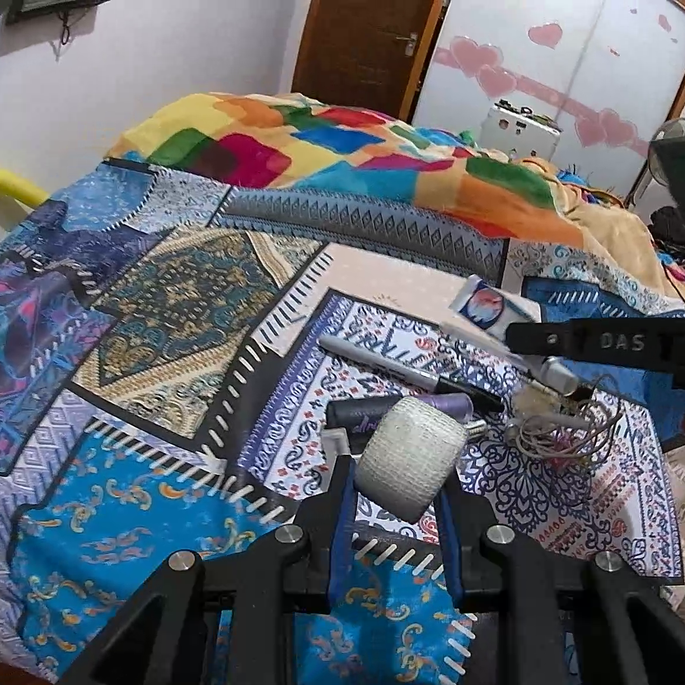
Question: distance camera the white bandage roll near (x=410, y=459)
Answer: Close to 0.099 m.

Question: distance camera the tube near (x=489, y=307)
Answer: Close to 0.220 m.

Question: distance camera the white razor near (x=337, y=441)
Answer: Close to 0.172 m.

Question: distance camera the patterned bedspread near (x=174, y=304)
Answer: Close to 0.244 m.

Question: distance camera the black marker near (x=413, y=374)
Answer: Close to 0.236 m.

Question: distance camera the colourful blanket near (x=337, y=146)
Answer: Close to 0.523 m.

